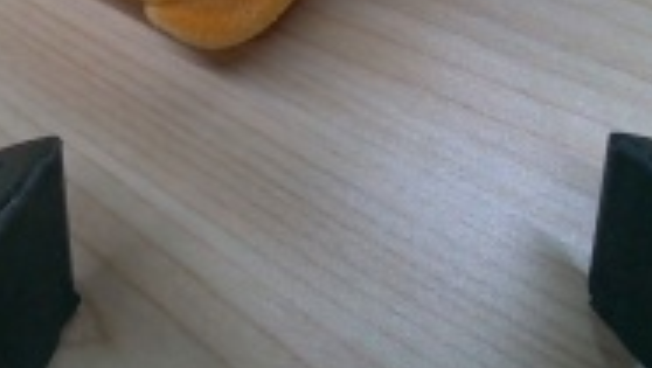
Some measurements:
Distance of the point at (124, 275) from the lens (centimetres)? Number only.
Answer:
11.0
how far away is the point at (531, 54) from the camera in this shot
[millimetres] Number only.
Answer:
132
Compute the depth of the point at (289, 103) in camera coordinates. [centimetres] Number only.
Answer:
12.4
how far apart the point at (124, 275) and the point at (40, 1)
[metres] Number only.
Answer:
0.054
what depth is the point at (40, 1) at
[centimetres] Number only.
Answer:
12.9
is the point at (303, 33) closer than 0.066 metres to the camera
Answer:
No.
